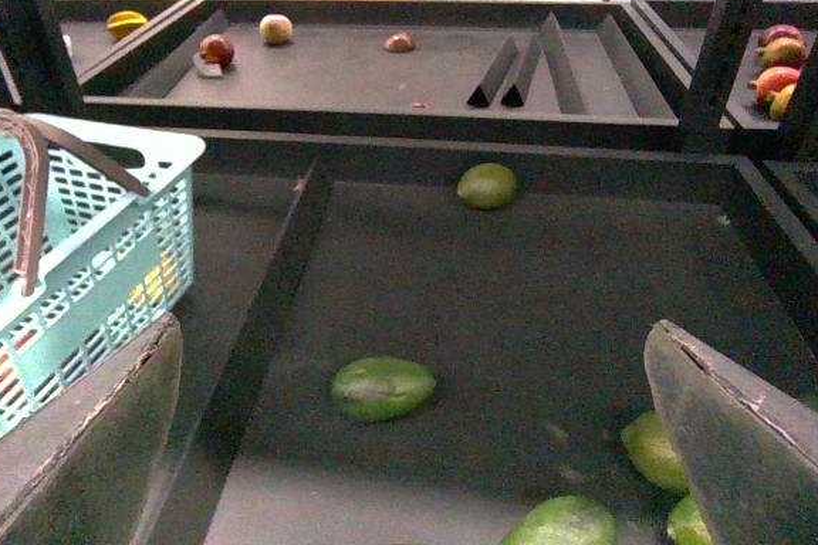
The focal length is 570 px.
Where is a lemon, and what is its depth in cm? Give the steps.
Position in the image: (487, 186)
Edge pixels: (457, 186), (517, 186)
Size in pixels = 517 − 457 = 60 px
Real size ≈ 8.8 cm
Depth = focal length × real size ÷ size in pixels = 570 × 8.8 ÷ 60 = 83.6 cm
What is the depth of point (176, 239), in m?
0.64
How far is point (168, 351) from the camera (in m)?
0.09
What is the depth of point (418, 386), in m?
0.54
